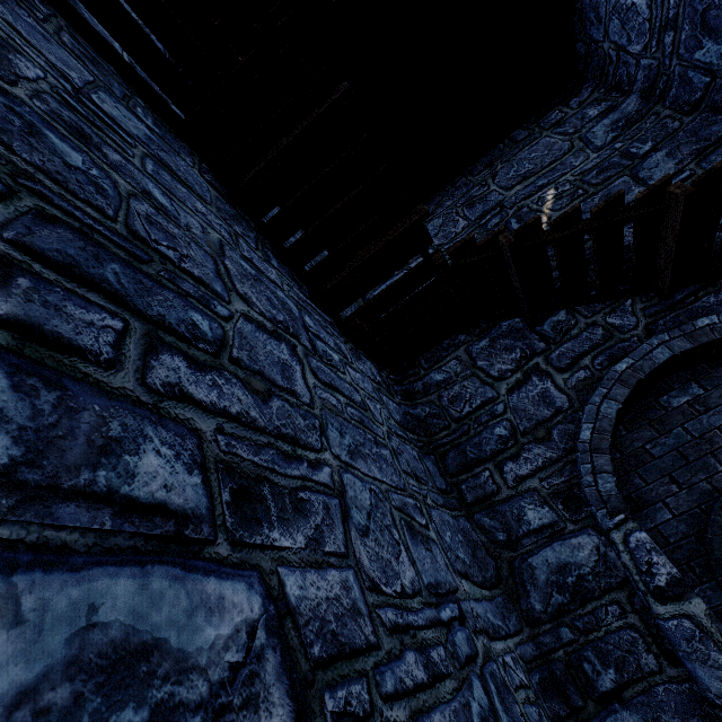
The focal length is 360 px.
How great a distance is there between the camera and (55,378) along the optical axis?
120 centimetres

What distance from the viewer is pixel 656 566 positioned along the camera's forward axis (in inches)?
130

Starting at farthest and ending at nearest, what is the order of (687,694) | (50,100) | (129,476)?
(687,694), (50,100), (129,476)

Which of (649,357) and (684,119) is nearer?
(649,357)

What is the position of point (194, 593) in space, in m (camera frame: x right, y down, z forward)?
(-0.54, 0.75, 1.16)

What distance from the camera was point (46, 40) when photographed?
2.66 m

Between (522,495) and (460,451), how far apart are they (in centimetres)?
92

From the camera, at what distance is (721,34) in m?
4.53

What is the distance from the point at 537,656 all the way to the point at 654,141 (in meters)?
7.08

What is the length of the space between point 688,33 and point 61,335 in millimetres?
7823

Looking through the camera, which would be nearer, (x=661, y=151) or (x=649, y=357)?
(x=649, y=357)

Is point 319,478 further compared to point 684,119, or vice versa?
point 684,119

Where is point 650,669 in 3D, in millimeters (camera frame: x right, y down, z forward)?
(2568, 2738, 3203)

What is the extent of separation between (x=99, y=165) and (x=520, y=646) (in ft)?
17.0

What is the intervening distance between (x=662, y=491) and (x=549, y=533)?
1.37 m

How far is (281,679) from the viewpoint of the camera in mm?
1236

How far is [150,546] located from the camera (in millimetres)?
1133

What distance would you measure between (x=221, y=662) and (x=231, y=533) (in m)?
0.41

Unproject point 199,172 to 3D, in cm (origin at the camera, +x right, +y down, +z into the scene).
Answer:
(-174, -203, 388)

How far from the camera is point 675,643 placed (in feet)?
10.1

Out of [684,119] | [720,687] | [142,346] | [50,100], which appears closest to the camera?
[142,346]

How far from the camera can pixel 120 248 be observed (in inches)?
75.2

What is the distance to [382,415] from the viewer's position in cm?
427
